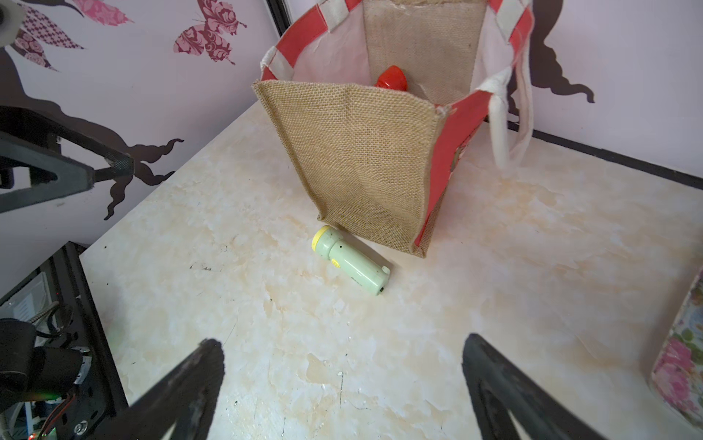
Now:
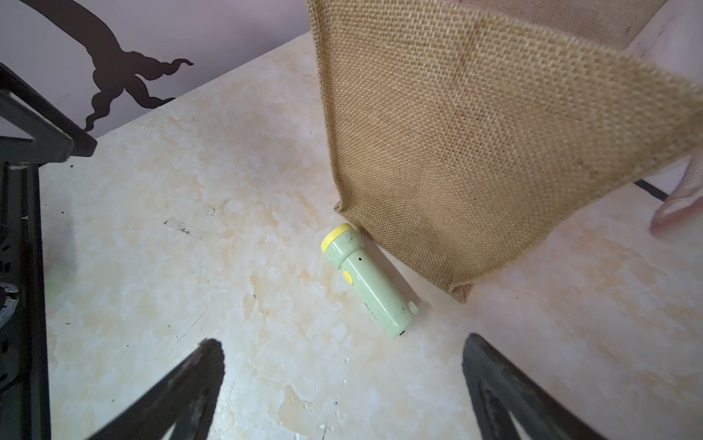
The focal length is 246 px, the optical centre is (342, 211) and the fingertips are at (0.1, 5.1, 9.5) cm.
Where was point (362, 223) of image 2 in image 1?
[339, 222]
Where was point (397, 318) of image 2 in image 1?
[374, 279]
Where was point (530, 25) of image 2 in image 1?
[368, 87]
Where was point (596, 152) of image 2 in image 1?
[422, 136]
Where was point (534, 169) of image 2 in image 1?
[405, 152]
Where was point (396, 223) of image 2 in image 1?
[361, 213]
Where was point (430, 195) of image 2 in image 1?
[368, 185]
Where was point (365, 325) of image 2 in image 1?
[357, 294]
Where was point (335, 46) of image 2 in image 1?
[282, 114]
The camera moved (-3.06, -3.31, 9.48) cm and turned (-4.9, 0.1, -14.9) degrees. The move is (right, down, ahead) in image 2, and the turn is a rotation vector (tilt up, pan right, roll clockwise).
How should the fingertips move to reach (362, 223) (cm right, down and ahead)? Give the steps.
In image 1: (339, 222)
Lens distortion: small
Without the rotation = (339, 222) rotated by (4.9, -0.1, 14.9) degrees = (339, 200)
Shift in x = 339 − 362 = -23 px
Pixels from centre = 339 − 342 = -3 px
Depth = (focal length × move right − pixels from centre × move ahead) ÷ shift = (246 × (-3.06) − (-3) × 9.48) ÷ (-23) = (-752.76 − (-28.44)) ÷ (-23) = -724.32 ÷ (-23) = 31.5 cm
Right of the camera = (x − centre x) × depth ÷ focal length = (362 − 342) × 31.5 ÷ 246 = 2.6 cm
Down from the camera = (y − centre y) × depth ÷ focal length = (223 − 211) × 31.5 ÷ 246 = 1.5 cm
From the fingertips = (right, down, depth) − fingertips = (2.6, 1.5, 31.5) − (0.1, 5.1, 9.5) = (2.5, -3.6, 22.0) cm
Between the fingers? no
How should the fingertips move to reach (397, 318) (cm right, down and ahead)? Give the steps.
In image 1: (374, 279)
Lens distortion: small
Without the rotation = (374, 279) rotated by (4.9, -0.1, 14.9) degrees = (357, 263)
Shift in y = 263 − 318 = -55 px
Pixels from centre = 263 − 211 = 52 px
Depth = (focal length × move down − pixels from centre × move ahead) ÷ shift = (246 × (-3.31) − 52 × 9.48) ÷ (-55) = (-814.26 − 492.96) ÷ (-55) = -1307.22 ÷ (-55) = 23.8 cm
Right of the camera ≈ 5.3 cm
Down from the camera ≈ 9.7 cm
From the fingertips = (right, down, depth) − fingertips = (5.3, 9.7, 23.8) − (0.1, 5.1, 9.5) = (5.2, 4.6, 14.3) cm
Between the fingers? no
